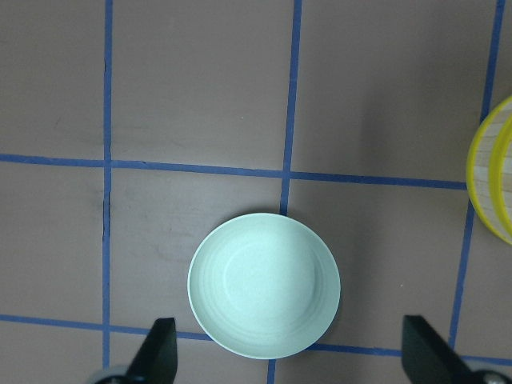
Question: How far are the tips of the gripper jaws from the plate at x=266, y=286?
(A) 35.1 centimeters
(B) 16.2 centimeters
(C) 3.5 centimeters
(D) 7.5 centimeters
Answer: (A) 35.1 centimeters

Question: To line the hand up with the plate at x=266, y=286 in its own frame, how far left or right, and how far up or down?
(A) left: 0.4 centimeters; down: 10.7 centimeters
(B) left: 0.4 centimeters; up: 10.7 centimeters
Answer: (A) left: 0.4 centimeters; down: 10.7 centimeters

